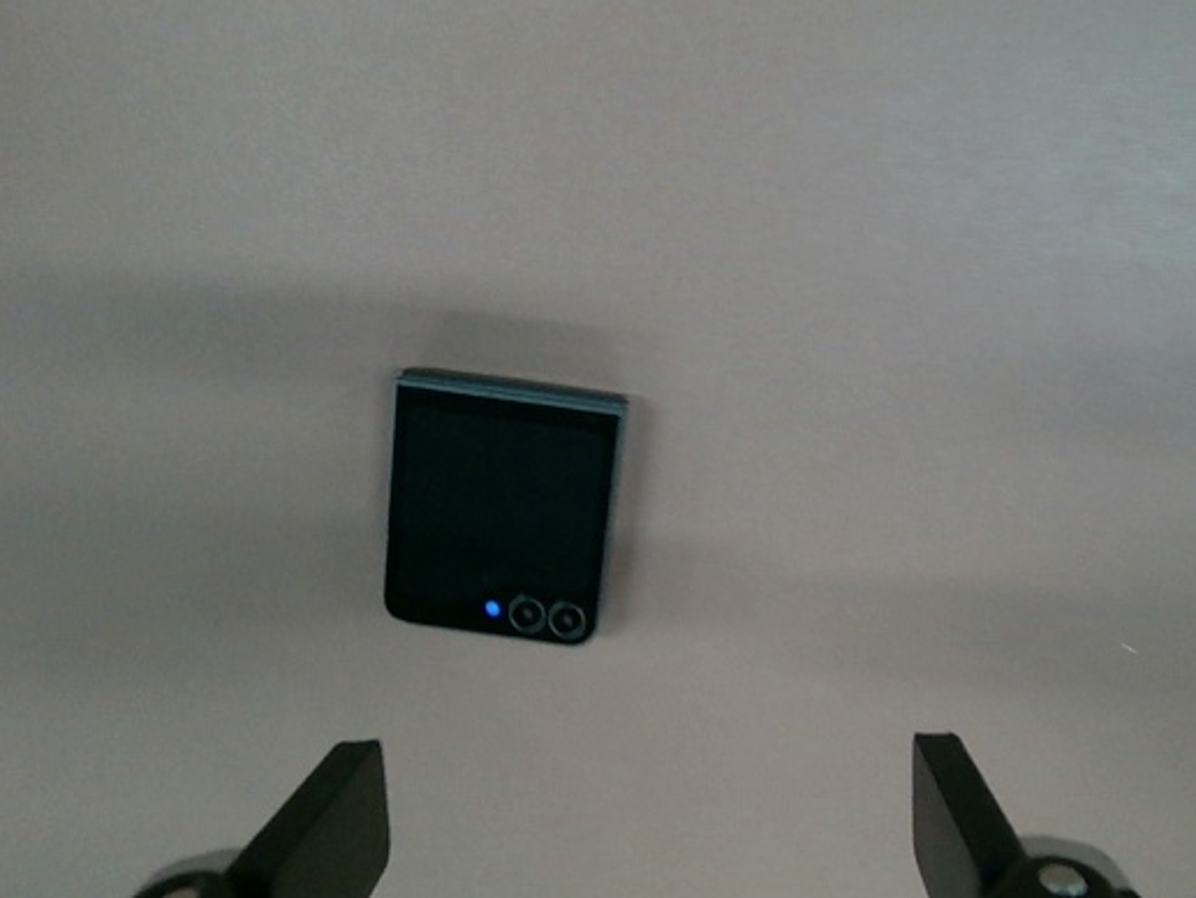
Can you estimate how wide the phone actually is (millimetres)? Format: JSON
Answer: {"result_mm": 70}
